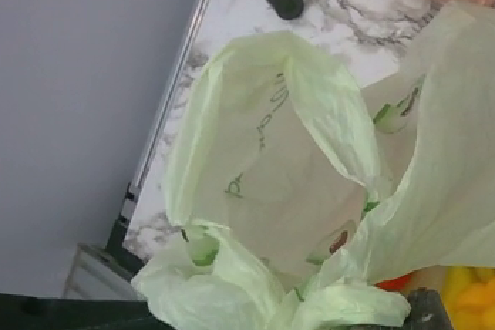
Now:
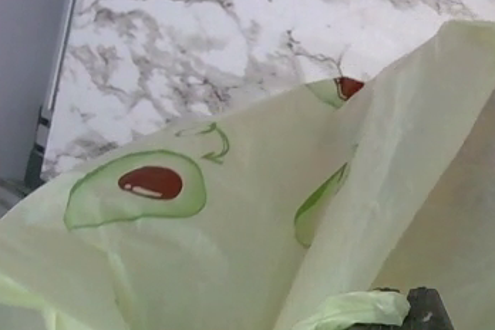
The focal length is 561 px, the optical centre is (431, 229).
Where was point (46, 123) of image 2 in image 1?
[132, 197]
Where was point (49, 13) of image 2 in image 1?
[147, 105]
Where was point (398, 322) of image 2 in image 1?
on the gripper
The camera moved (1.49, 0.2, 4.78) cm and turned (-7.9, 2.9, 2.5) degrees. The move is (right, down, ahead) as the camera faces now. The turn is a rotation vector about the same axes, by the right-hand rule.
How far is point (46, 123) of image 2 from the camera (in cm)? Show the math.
In image 1: (132, 197)
Lens distortion: too large to triangulate
Depth by eye ≈ 57.8 cm
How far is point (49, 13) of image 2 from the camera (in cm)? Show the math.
In image 1: (147, 105)
Lens distortion: too large to triangulate
Depth by eye ≈ 56.6 cm
